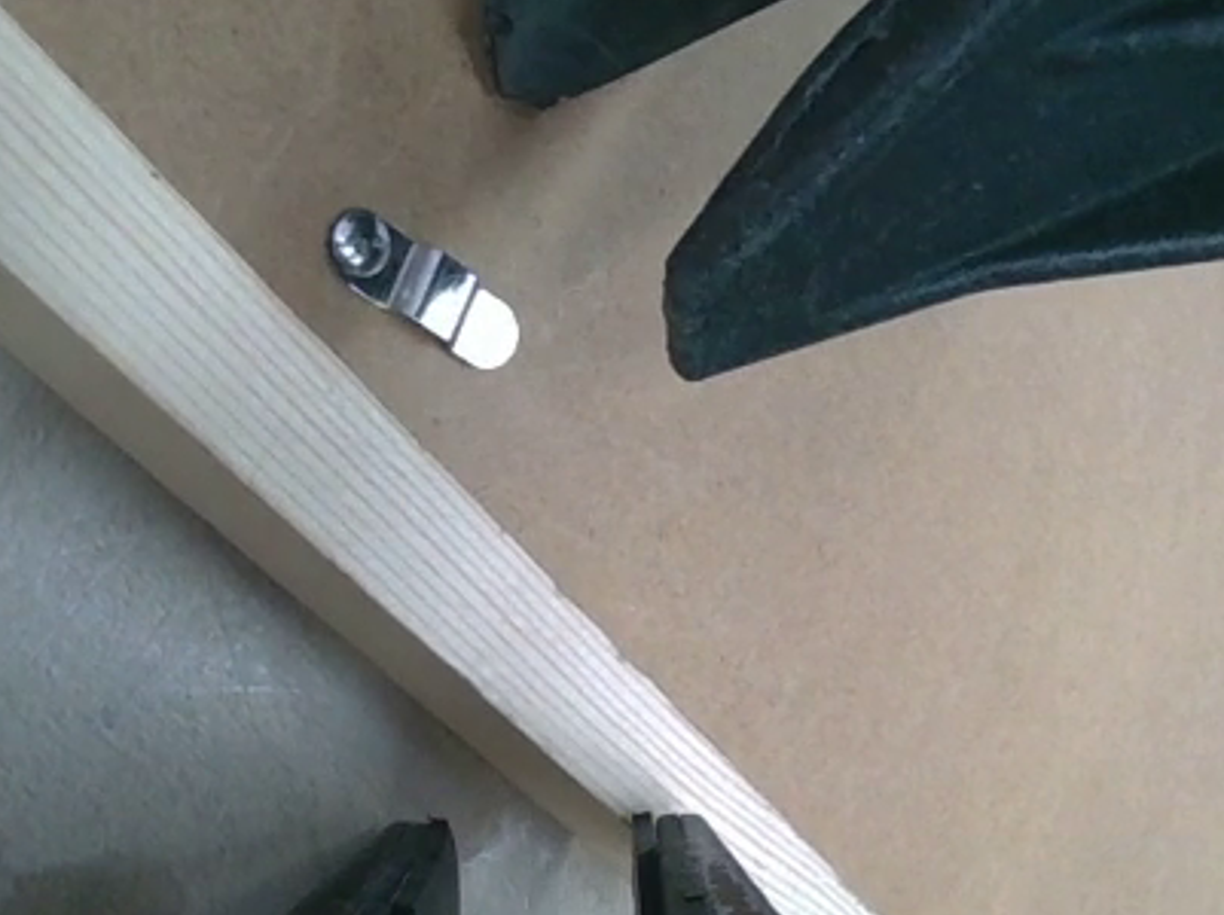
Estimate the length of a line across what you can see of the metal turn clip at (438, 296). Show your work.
True size ≈ 2.3 cm
Edge pixels: (330, 229), (516, 345)
Apparent size = sqrt((516 - 330)^2 + (345 - 229)^2) = 219 px
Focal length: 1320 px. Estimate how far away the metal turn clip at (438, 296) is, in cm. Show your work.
Depth = focal length * true size / apparent size = 1320 * 2.3 / 219 = 13.9 cm
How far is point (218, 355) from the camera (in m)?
0.106
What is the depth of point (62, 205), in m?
0.096
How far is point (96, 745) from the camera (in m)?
0.125
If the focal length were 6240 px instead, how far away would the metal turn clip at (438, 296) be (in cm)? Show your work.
Depth = focal length * true size / apparent size = 6240 * 2.3 / 219 = 65.5 cm
